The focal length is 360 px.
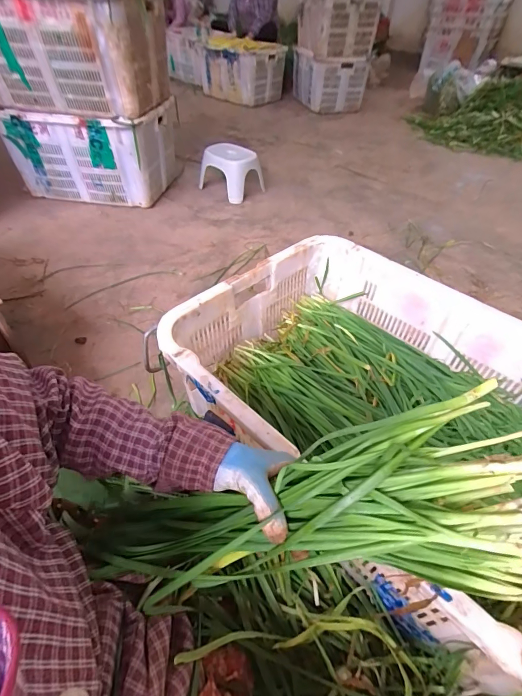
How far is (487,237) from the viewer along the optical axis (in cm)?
152.6

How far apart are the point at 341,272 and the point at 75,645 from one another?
0.73 m

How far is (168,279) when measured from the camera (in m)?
1.24

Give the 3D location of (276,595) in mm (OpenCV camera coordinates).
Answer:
(21, 341, 489)

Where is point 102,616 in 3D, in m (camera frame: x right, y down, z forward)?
(-0.137, 0.232, 0.308)

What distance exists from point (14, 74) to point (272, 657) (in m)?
1.68

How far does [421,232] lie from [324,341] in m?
1.13

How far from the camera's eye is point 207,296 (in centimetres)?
62.2

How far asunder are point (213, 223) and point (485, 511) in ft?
4.82

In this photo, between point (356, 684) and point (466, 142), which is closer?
point (356, 684)

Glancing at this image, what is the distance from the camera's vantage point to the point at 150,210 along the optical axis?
153.9cm

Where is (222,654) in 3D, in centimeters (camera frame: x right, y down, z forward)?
(-4.4, 35.6, 41.4)

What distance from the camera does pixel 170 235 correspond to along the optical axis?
143.1 centimetres

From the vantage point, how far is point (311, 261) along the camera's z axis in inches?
31.51

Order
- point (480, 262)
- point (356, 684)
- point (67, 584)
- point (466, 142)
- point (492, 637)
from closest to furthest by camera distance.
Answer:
point (67, 584) → point (492, 637) → point (356, 684) → point (480, 262) → point (466, 142)

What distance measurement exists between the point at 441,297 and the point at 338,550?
54.2cm

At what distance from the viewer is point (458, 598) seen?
1.060ft

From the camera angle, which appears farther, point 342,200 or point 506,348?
point 342,200

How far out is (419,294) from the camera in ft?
2.30

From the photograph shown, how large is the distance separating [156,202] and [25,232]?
1.785 feet

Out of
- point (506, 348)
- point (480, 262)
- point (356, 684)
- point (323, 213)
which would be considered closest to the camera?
point (356, 684)

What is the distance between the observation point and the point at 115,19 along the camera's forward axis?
39.24 inches

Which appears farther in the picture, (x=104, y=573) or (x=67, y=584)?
(x=104, y=573)
